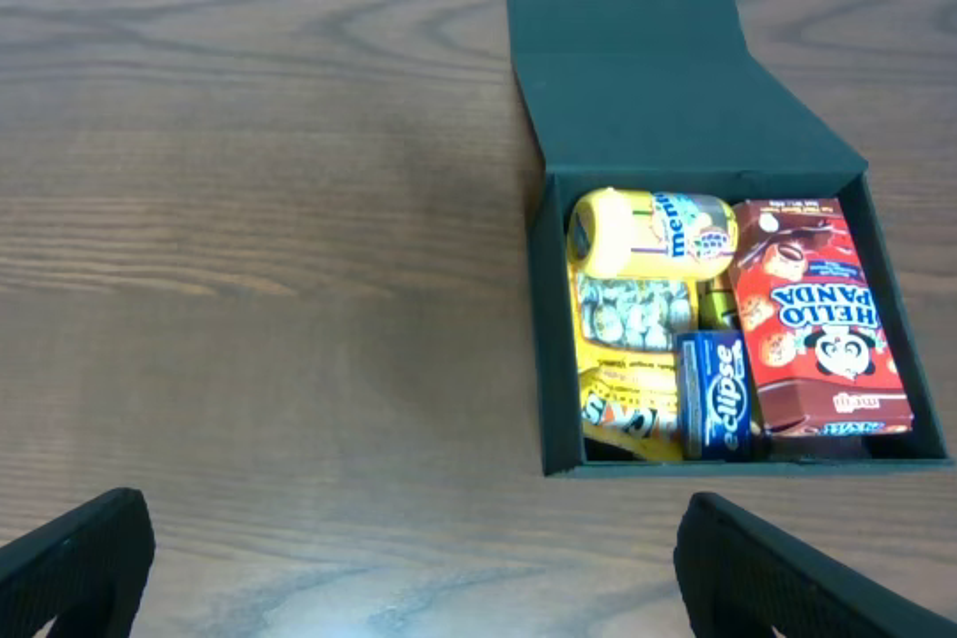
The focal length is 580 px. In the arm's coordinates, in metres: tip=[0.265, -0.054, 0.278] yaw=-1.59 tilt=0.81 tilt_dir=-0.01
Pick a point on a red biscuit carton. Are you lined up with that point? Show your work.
Red biscuit carton: pixel (823, 369)
Spot straight below the gripper: (408, 528)
Gap right in the image ≈ 0.225 m
Gap up in the image ≈ 0.084 m
Image right, in the arm's axes = (cos(yaw), sin(yaw)) = (cos(-1.59), sin(-1.59)) = (-0.019, -1.000)
Image up, in the arm's axes = (-sin(yaw), cos(yaw)) = (1.000, -0.019)
Move = gap right · image right + gap up · image up = 0.225 · (-0.019, -1.000) + 0.084 · (1.000, -0.019) = (0.080, -0.227) m
New position = tip + move = (0.265, -0.054) + (0.080, -0.227) = (0.345, -0.281) m
Distance to move = √(0.080² + (-0.227)²) = 0.241 m
Lined up (within 0.02 m)? 0.241 ≥ 0.02, so no
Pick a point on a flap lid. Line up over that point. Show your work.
Flap lid: pixel (654, 98)
Spot straight below the gripper: (408, 528)
Gap right in the image ≈ 0.177 m
Gap up in the image ≈ 0.300 m
Image right, in the arm's axes = (cos(yaw), sin(yaw)) = (cos(-1.59), sin(-1.59)) = (-0.019, -1.000)
Image up, in the arm's axes = (-sin(yaw), cos(yaw)) = (1.000, -0.019)
Move = gap right · image right + gap up · image up = 0.177 · (-0.019, -1.000) + 0.300 · (1.000, -0.019) = (0.297, -0.183) m
New position = tip + move = (0.265, -0.054) + (0.297, -0.183) = (0.562, -0.237) m
Distance to move = √(0.297² + (-0.183)²) = 0.349 m
Already lined up (within 0.02 m)? 0.349 ≥ 0.02, so no
